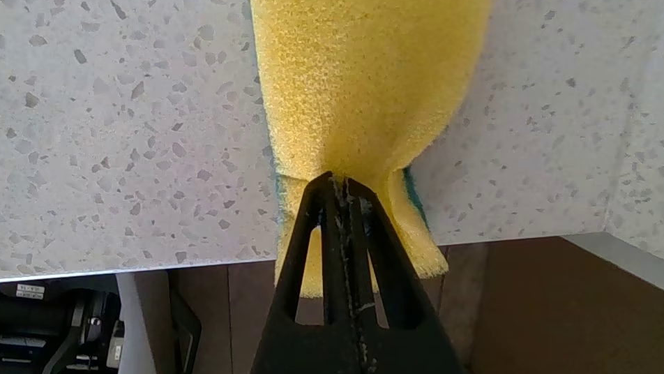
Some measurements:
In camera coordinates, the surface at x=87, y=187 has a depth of 12.5 centimeters.
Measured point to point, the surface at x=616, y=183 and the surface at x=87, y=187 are 18.1 centimeters apart.
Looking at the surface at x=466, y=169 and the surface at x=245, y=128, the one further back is the surface at x=466, y=169.
